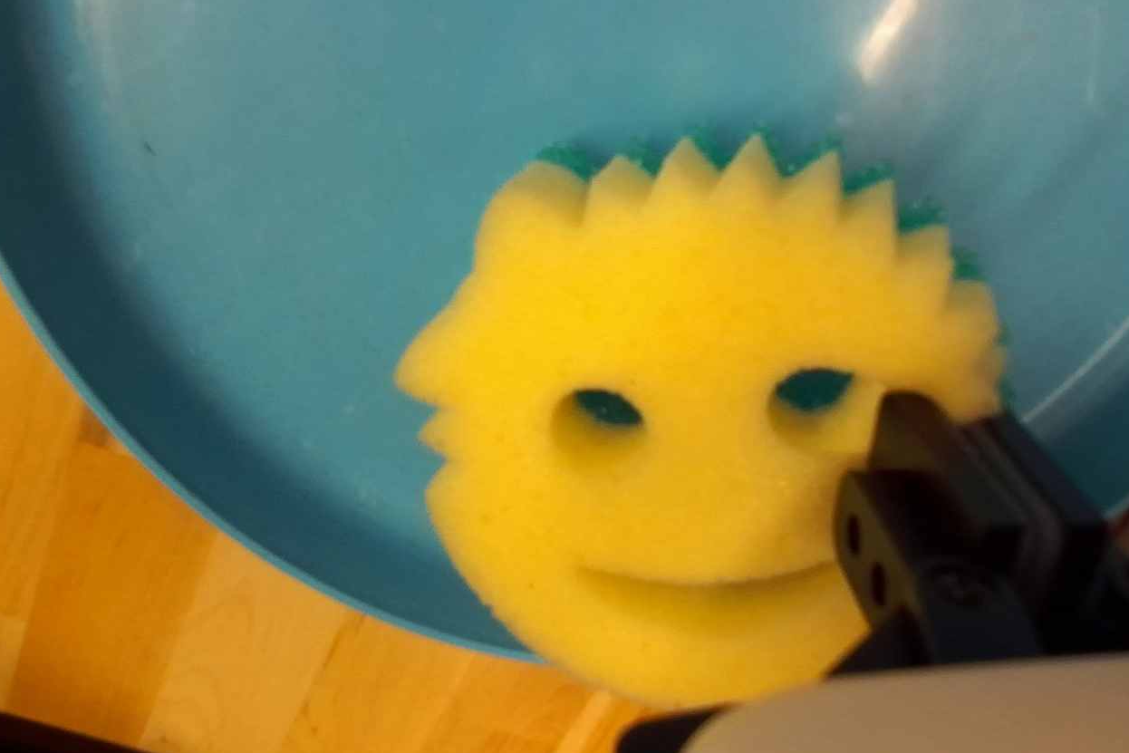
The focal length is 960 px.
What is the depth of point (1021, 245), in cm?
19.5
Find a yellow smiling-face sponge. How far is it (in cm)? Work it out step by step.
Position in the image: (703, 487)
Edges: (536, 651), (835, 153)
Size in pixels = sqrt((835 - 536)^2 + (651 - 153)^2) = 581 px
Physical size ≈ 9.8 cm
Distance = focal length * physical size / size in pixels = 960 * 9.8 / 581 = 16.2 cm
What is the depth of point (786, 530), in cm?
16.3
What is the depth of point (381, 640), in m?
0.249
